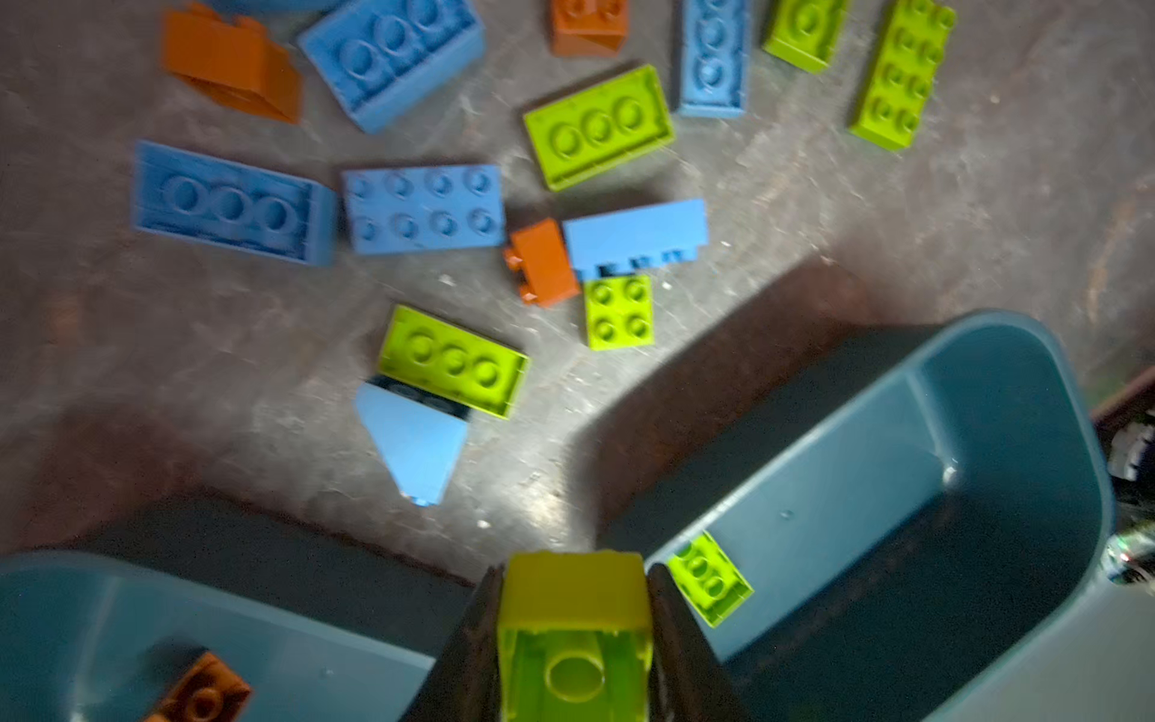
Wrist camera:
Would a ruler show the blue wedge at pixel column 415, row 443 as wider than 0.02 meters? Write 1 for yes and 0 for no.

1

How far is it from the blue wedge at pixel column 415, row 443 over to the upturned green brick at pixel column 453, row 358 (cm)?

Roughly 4 centimeters.

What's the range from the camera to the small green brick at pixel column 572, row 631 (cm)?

That's 8 centimeters.

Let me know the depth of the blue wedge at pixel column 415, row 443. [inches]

It's about 7 inches away.

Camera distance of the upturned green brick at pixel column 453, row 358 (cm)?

Looks like 20 centimeters.

